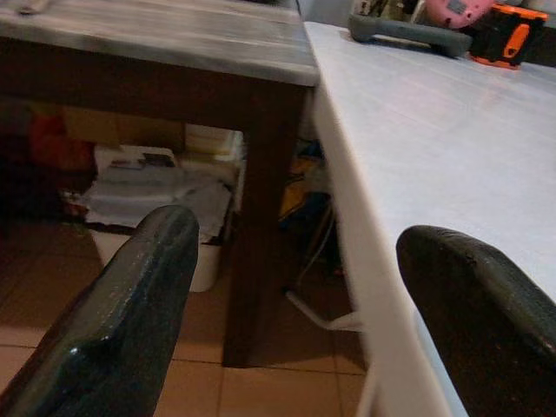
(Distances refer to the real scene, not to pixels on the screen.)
what is distance between pixel column 215, row 203 and pixel column 276, row 394 They're about 47.9 centimetres apart.
Estimate the camera's range to pixel column 461, row 54. The camera is 58.1 centimetres from pixel column 461, row 54.
Going by depth from the camera, is pixel column 334, row 393 the nearer one relative to pixel column 344, row 126? Write 1 for yes and 0 for no. 0
Pixel column 276, row 394 vs pixel column 93, row 138, which is nearer the lens? Pixel column 276, row 394 is in front.
Find the distance between pixel column 67, row 191 and the camera. Approximately 107.6 centimetres.
Calculate the distance from pixel column 334, row 393 to pixel column 344, row 126. Around 75.9 centimetres, point to point.
